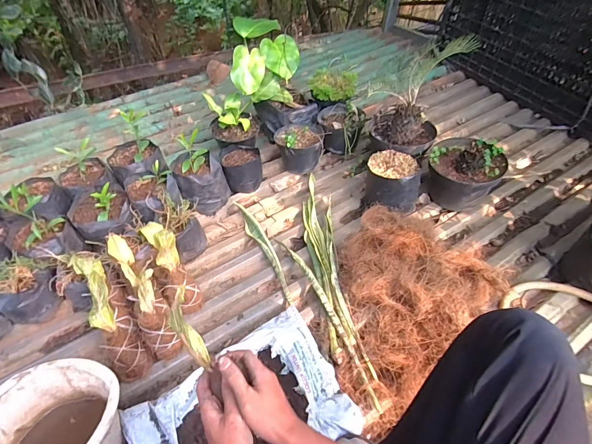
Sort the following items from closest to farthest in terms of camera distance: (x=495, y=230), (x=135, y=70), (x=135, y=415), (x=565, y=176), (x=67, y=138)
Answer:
(x=135, y=415) → (x=495, y=230) → (x=565, y=176) → (x=67, y=138) → (x=135, y=70)

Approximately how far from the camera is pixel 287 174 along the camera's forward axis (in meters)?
1.224

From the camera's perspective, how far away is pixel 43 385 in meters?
0.655

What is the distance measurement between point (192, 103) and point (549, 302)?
58.78 inches

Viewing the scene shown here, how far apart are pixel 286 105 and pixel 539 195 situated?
90.5 centimetres

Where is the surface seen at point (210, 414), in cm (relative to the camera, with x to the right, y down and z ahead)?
(-11.2, 25.0, 45.3)

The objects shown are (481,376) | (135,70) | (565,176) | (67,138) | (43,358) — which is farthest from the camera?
(135,70)

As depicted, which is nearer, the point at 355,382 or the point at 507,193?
the point at 355,382

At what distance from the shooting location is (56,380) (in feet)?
2.158

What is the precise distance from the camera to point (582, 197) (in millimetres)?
1101

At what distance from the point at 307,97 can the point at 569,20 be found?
0.966 metres

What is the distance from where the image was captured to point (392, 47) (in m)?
1.872

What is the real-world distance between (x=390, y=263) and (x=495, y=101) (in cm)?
111.7

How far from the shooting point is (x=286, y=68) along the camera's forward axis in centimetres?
108.5

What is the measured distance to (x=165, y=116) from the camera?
4.922 feet

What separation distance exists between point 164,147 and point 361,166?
0.754m

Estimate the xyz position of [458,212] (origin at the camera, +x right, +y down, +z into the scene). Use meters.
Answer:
(0.494, -0.030, 1.064)

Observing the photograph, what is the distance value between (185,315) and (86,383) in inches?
9.65

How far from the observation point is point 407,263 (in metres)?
0.829

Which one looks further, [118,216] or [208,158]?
[208,158]

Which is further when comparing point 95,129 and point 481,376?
point 95,129

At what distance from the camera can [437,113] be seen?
4.882 feet

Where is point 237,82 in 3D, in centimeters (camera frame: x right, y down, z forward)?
(-18.6, -44.3, 110.8)
